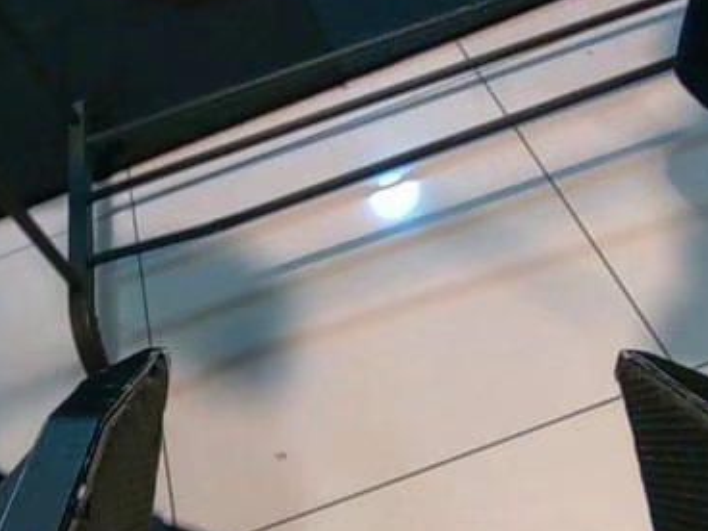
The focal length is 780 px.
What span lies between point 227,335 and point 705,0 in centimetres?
61.9

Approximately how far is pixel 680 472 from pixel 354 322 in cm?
81.9

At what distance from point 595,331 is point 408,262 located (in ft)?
0.760

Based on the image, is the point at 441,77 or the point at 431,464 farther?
the point at 441,77

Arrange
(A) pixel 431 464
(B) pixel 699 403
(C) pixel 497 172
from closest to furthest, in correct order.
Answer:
(B) pixel 699 403 → (A) pixel 431 464 → (C) pixel 497 172

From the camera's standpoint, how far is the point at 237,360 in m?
0.915

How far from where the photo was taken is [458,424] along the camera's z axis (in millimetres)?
820

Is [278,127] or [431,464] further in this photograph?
[278,127]

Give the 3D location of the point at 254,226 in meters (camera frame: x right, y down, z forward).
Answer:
(-0.133, -0.052, 1.039)

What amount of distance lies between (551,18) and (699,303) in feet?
1.745

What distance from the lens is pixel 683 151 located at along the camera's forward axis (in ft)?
3.194

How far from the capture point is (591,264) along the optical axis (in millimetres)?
898

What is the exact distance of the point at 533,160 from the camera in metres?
1.008

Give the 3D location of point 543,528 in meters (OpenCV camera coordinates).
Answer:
(0.179, 0.250, 0.744)

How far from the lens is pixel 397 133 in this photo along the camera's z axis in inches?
42.98

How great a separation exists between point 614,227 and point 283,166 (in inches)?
17.76

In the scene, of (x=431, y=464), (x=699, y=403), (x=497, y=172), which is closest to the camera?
(x=699, y=403)

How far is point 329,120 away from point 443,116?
0.166 m

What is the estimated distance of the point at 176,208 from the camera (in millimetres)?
1092

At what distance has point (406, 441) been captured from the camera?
820 millimetres

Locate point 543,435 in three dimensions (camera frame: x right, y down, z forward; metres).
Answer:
(0.191, 0.173, 0.795)

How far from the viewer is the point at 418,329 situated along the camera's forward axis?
2.921 feet

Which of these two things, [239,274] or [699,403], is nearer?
[699,403]
